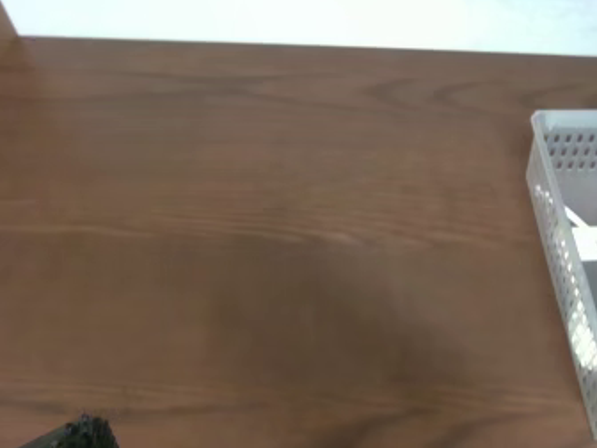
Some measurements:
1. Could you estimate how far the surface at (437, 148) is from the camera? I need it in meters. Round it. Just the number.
0.70
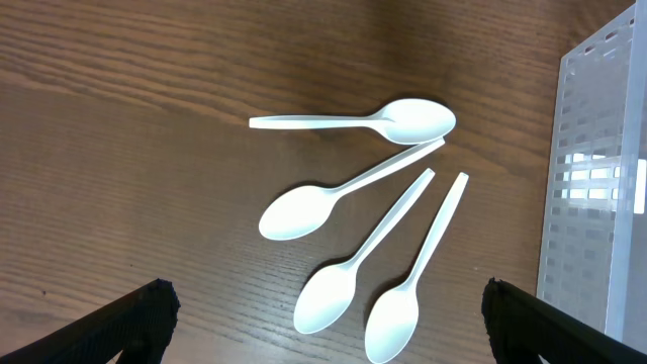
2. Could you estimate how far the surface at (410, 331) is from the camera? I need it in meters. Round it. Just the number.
0.26
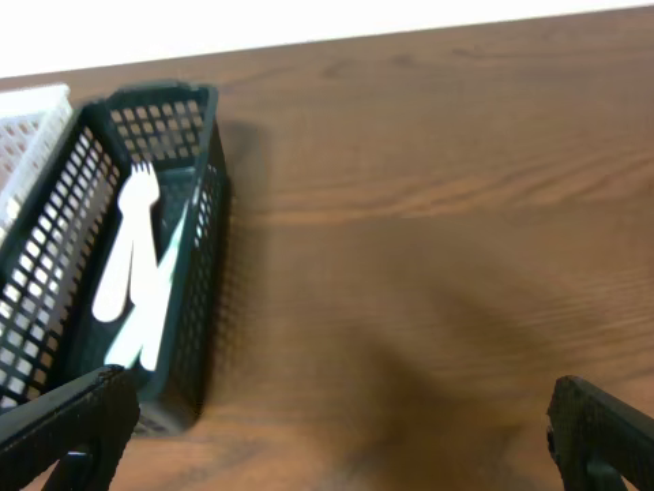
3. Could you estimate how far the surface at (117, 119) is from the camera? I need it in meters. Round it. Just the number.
0.40
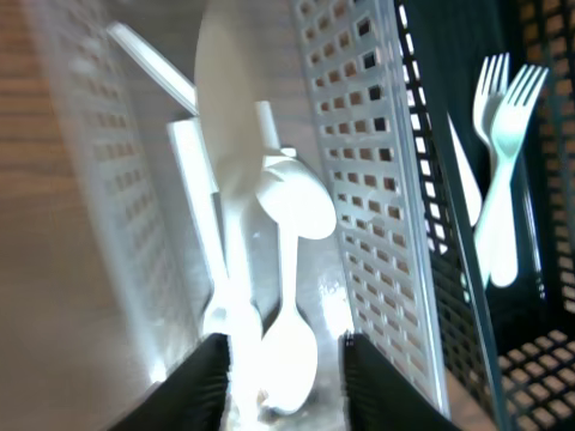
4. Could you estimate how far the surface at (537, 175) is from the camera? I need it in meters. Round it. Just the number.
0.27
